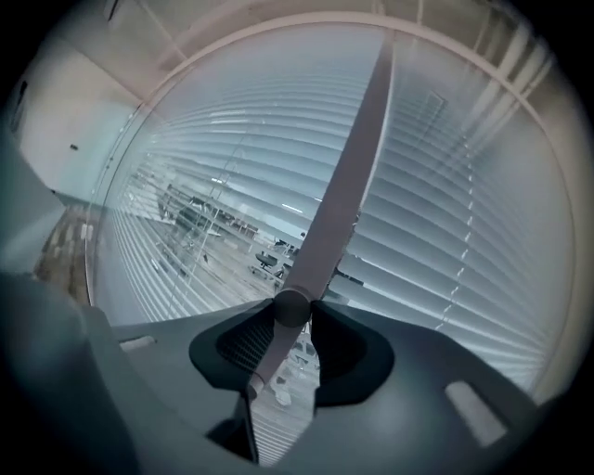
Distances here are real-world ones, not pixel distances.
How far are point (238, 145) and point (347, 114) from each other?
0.19m

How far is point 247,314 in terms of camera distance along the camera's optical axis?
0.236 feet

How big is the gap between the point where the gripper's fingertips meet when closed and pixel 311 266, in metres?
0.03

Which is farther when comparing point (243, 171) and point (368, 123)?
point (243, 171)

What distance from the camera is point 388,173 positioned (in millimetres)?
138

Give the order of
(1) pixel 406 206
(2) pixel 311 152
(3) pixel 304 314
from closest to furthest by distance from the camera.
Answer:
1. (3) pixel 304 314
2. (1) pixel 406 206
3. (2) pixel 311 152

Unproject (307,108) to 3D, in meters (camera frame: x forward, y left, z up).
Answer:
(0.191, -0.019, 0.216)

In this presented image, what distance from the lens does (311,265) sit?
107 mm

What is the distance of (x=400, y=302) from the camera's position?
0.387 feet

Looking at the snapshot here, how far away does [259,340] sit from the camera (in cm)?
7.7

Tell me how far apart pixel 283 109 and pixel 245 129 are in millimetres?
78

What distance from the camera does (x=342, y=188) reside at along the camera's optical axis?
110 mm

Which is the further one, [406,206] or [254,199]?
[254,199]

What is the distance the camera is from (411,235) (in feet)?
0.41

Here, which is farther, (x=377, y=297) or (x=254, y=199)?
(x=254, y=199)

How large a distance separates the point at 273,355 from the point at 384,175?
0.22 meters

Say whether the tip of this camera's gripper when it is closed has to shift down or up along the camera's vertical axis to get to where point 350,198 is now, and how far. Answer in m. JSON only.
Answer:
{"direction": "up", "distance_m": 0.083}

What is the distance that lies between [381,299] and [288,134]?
0.822 feet

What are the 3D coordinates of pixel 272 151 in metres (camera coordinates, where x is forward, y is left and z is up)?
(0.189, 0.035, 0.123)

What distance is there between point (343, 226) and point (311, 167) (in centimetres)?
10.2

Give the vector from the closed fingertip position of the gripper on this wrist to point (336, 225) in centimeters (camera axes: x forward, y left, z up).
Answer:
(0.1, -3.8, 6.0)

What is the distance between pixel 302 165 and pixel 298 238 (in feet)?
0.32

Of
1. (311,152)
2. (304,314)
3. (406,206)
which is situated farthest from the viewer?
(311,152)

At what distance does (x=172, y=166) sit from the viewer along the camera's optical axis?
0.25 metres

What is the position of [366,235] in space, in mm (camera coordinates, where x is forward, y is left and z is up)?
(133, -70, 0)

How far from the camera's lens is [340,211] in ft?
0.36

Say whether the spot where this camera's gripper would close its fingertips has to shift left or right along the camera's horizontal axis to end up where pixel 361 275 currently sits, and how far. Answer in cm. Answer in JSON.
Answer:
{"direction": "right", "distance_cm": 7.2}
